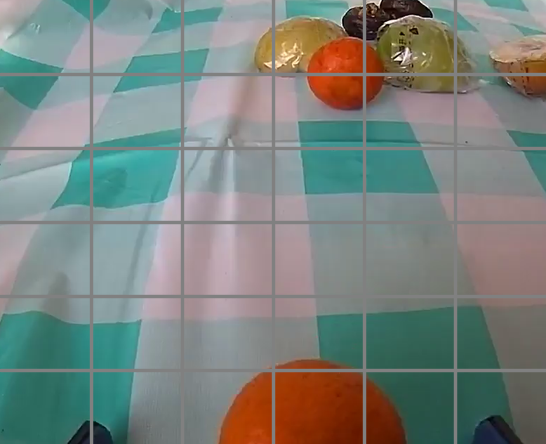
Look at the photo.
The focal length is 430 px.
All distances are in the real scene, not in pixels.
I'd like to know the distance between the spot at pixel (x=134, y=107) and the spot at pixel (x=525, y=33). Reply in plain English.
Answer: Best guess: 37.0 centimetres.
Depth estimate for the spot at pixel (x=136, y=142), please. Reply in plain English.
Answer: I'd say 21.0 centimetres.
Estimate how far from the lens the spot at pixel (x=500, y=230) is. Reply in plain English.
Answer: It's about 15.8 centimetres away.
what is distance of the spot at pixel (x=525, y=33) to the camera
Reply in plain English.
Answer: It's roughly 35.4 centimetres from the lens.
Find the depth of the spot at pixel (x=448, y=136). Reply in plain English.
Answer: I'd say 20.5 centimetres.
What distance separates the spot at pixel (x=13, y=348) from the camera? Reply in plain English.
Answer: It's roughly 12.0 centimetres from the lens.
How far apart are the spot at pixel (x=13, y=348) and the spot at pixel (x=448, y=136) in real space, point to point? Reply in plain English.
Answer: I'd say 21.1 centimetres.
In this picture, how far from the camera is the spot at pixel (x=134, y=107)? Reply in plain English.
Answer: It's roughly 23.9 centimetres from the lens.
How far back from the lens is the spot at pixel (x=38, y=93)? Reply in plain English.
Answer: 26.6 centimetres, roughly.
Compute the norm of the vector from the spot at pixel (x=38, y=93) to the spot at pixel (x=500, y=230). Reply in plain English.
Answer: Estimated: 29.4 centimetres.
